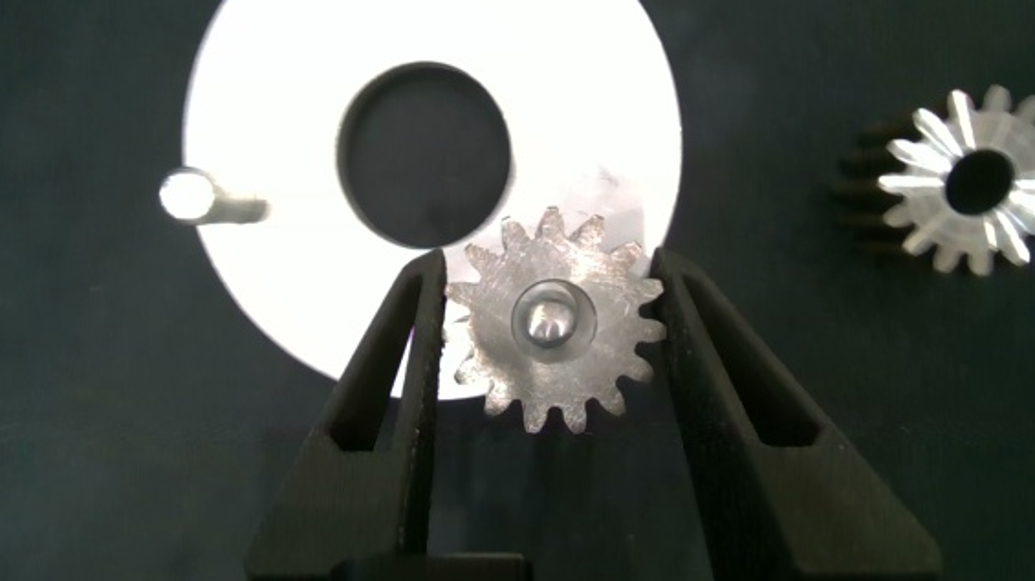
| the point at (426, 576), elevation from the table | 4.6 in |
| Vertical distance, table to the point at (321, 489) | 4.2 in |
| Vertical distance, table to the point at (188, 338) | 0.0 in |
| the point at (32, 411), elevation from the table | 0.0 in |
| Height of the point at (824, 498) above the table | 4.0 in |
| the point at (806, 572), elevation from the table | 4.3 in |
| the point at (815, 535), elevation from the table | 4.2 in |
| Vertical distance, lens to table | 6.7 in |
